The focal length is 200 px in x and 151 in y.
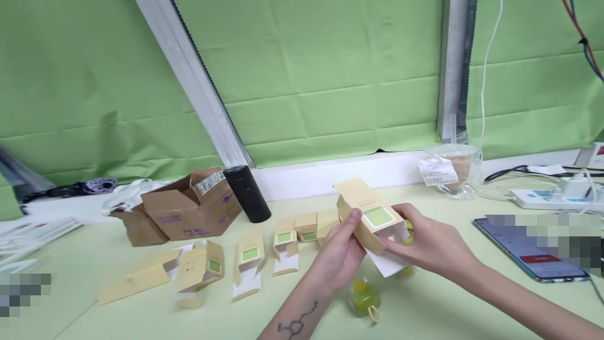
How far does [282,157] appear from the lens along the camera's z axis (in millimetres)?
781

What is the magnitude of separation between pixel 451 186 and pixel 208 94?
0.797 metres

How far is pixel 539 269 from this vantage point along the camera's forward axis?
0.284 meters

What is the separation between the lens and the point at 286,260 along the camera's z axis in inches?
17.80

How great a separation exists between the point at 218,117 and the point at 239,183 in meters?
0.300

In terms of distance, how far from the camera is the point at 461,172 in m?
0.500

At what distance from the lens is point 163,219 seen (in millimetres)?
604

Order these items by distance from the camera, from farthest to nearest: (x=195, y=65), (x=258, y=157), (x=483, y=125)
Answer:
(x=258, y=157) > (x=195, y=65) > (x=483, y=125)

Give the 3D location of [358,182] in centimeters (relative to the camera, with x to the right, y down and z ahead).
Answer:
(9.2, 2.8, 31.1)

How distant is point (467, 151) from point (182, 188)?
839mm

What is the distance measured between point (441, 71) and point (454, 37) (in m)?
0.106

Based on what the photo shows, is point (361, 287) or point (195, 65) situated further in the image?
point (195, 65)

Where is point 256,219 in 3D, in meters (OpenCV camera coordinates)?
(-0.130, 0.192, 0.633)

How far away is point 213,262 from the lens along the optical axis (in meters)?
0.477

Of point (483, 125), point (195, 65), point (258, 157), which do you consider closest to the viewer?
point (483, 125)

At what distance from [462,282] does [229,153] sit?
0.717 m

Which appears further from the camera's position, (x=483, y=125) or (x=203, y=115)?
(x=203, y=115)

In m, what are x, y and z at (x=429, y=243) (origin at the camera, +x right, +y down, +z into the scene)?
(0.149, 0.114, 0.217)

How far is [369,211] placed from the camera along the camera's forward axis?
26.4cm

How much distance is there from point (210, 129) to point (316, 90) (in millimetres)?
380

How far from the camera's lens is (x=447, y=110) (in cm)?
55.7

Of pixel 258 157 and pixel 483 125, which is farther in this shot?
pixel 258 157

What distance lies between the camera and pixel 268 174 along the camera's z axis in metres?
0.683
